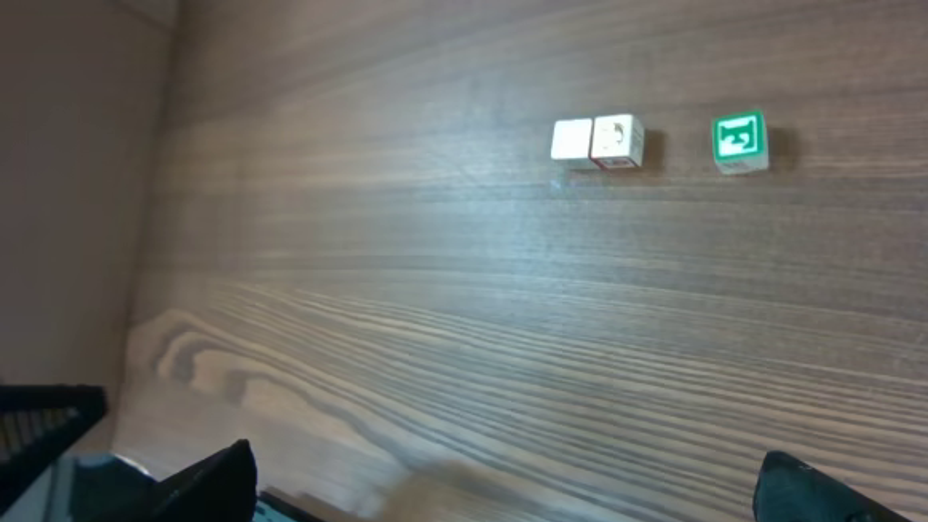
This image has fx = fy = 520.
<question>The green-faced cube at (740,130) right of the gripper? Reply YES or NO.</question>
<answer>YES.</answer>
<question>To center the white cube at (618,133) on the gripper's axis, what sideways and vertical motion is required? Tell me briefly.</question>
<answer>Slide 7.8 cm right and 1.7 cm up.</answer>
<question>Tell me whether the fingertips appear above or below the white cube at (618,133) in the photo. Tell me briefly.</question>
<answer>The fingertips appear below the white cube at (618,133) in the photo.</answer>
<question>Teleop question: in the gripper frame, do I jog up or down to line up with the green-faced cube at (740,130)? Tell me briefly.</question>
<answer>You'd move up.</answer>
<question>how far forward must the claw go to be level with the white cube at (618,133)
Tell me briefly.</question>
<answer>Around 31.0 cm forward.</answer>
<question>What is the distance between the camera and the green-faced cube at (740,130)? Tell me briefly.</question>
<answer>32.7 cm, roughly.</answer>
